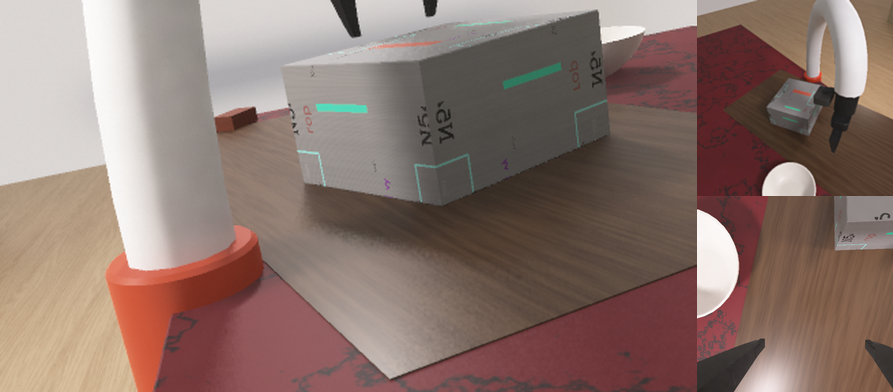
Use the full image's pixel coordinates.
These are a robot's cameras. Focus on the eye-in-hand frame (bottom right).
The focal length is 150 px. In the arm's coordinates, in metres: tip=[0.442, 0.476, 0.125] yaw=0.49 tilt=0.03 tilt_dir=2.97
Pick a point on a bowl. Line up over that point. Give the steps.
Bowl: at (699, 264)
Where the gripper would land: (816, 321)
Gap right in the picture ≈ -0.186 m
Gap up in the picture ≈ 0.089 m
Picture right, in the arm's axes = (cos(yaw), sin(yaw)) = (cos(0.49), sin(0.49)) = (0.882, 0.471)
Picture up, in the arm's axes = (-sin(yaw), cos(yaw)) = (-0.471, 0.882)
Move = gap right · picture right + gap up · picture up = -0.186 · (0.882, 0.471) + 0.089 · (-0.471, 0.882) = (-0.206, -0.009) m
Target = tip + move = (0.442, 0.476) + (-0.206, -0.009) = (0.236, 0.467) m
Distance to move = √((-0.206)² + (-0.009)²) = 0.206 m
Lined up before moving (within 0.02 m)? 0.206 ≥ 0.02, so no
